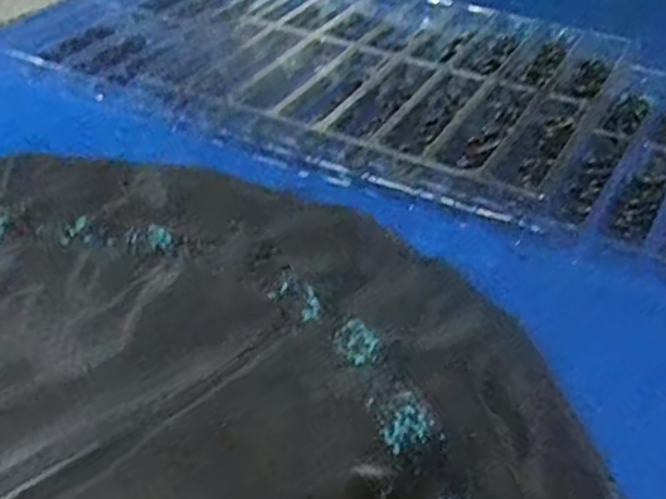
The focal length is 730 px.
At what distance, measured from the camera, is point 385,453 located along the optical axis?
1.483ft

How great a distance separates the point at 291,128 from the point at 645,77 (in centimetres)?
41.7

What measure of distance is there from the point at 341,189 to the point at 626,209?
0.262m

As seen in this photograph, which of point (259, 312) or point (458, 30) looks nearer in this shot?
point (259, 312)

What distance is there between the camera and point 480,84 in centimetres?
71.2

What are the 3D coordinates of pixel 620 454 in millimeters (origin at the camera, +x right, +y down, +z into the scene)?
(188, 134, 463)

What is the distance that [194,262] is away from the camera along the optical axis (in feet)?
1.980

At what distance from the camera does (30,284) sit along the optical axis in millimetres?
606

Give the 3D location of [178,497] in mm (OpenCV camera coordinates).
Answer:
(-94, 151, 442)

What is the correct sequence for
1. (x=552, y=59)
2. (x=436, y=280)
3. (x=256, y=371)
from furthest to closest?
1. (x=552, y=59)
2. (x=436, y=280)
3. (x=256, y=371)

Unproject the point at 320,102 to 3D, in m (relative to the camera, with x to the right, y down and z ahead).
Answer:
(-0.012, -0.150, 0.755)

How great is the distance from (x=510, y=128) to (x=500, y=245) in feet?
0.438

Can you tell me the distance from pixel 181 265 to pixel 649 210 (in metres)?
0.410

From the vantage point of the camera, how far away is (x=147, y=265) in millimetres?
611

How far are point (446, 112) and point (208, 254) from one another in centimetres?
27.2

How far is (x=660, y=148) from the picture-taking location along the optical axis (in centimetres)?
69.2

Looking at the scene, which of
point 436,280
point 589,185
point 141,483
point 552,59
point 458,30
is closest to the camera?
point 141,483

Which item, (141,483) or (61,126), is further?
(61,126)

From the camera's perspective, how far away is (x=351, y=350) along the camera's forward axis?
0.513m

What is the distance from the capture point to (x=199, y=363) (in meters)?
0.527

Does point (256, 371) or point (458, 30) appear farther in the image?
point (458, 30)

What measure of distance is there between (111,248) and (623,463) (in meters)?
0.433

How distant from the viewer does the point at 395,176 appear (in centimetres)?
65.9
